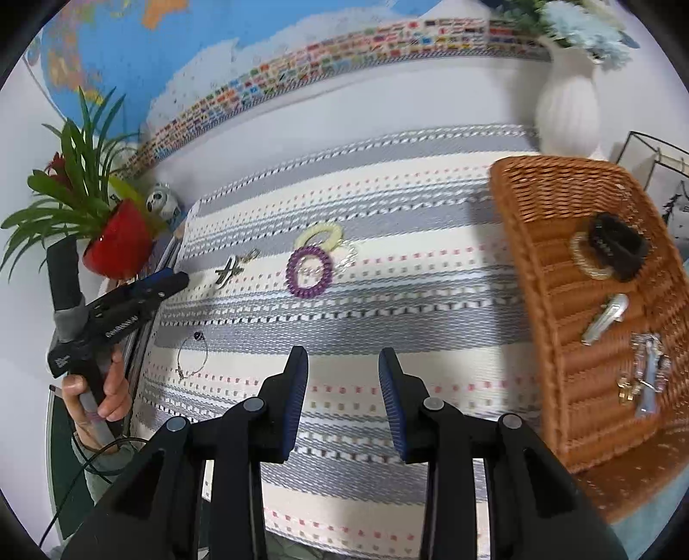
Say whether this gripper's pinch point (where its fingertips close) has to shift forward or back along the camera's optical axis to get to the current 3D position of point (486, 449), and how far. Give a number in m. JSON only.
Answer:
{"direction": "back", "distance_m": 0.066}

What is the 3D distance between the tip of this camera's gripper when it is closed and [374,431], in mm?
95

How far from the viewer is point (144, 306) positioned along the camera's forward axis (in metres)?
0.182

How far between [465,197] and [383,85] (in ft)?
0.636

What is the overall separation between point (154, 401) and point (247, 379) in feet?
0.593

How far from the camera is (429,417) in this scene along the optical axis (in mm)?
72

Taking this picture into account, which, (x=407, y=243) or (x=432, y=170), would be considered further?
(x=432, y=170)

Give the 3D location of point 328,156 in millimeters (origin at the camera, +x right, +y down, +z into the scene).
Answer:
(-23, -194, 363)

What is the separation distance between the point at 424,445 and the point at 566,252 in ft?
0.718

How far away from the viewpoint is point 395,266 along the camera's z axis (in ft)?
0.818

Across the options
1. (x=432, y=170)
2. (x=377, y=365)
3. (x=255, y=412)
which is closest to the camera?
(x=255, y=412)

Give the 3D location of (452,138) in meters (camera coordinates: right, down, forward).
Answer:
(0.150, -0.204, 0.302)

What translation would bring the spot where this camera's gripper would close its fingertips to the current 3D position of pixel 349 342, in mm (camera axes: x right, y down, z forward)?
(4, 12, 98)

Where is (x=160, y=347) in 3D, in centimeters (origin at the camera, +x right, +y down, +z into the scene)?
(-27.1, 9.1, 31.6)

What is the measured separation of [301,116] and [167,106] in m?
0.247

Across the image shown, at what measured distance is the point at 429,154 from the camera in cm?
30.4

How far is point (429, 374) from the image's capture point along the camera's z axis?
190mm

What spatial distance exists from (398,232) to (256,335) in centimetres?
18.4

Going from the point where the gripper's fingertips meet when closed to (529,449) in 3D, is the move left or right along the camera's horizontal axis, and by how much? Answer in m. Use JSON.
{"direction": "right", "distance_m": 0.054}

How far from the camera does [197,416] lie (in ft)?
0.786

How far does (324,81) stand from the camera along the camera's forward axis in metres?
0.283

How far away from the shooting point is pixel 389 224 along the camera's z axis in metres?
0.278

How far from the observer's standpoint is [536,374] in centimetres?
15.6

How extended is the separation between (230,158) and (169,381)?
15.00 inches

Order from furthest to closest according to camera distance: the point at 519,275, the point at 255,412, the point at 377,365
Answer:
the point at 377,365
the point at 519,275
the point at 255,412

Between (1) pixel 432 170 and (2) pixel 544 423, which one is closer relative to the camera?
(2) pixel 544 423
